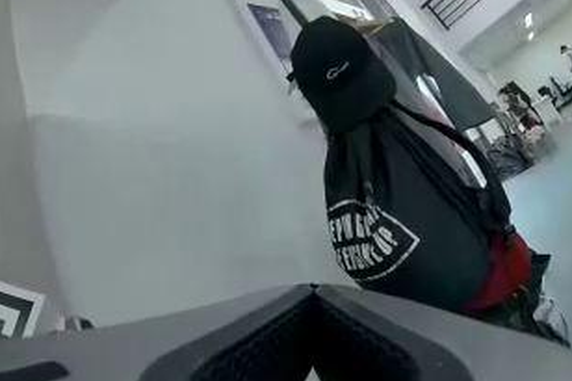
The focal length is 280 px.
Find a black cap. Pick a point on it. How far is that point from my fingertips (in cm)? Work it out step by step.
Where the fingertips would meet: pixel (300, 285), depth ~ 10.7 cm
Black cap: pixel (342, 77), depth ~ 52.6 cm
Ahead = object depth - fingertip depth = 52.6 - 10.7 = 41.9 cm
Right of the fingertips ~ 5.5 cm
Down from the fingertips ~ -19.9 cm
Total distance = sqrt(ahead**2 + right**2 + down**2) = sqrt(41.9**2 + 5.5**2 + (-19.9)**2) = 46.7 cm
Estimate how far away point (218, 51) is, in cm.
125.4
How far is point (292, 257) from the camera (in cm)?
94.6
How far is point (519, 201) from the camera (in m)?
2.561
